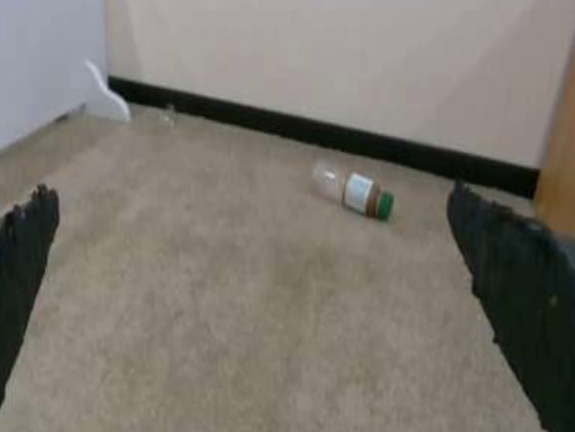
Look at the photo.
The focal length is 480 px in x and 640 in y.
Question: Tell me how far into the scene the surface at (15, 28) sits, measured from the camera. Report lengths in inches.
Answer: Looks like 38.0 inches.

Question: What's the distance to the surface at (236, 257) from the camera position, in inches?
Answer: About 32.3 inches.

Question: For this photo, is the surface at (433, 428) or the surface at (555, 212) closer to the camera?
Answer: Looks like the surface at (433, 428).

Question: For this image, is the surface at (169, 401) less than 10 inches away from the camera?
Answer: no

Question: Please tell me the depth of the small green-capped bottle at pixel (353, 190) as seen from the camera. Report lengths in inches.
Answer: Looks like 38.7 inches.

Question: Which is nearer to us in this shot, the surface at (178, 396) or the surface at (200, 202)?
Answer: The surface at (178, 396) sits closer.

